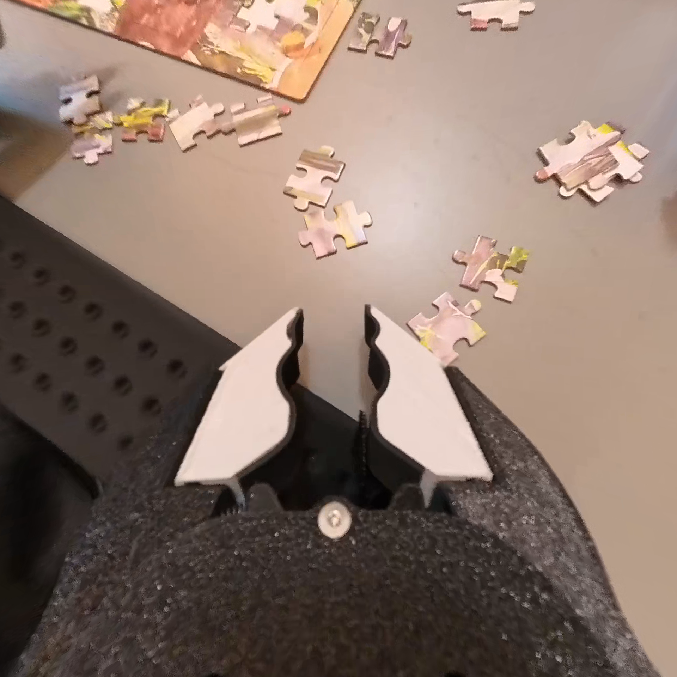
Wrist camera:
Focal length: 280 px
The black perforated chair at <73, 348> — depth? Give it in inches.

around 6.4 in

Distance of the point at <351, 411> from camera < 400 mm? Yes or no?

yes

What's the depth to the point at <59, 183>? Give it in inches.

around 8.1 in

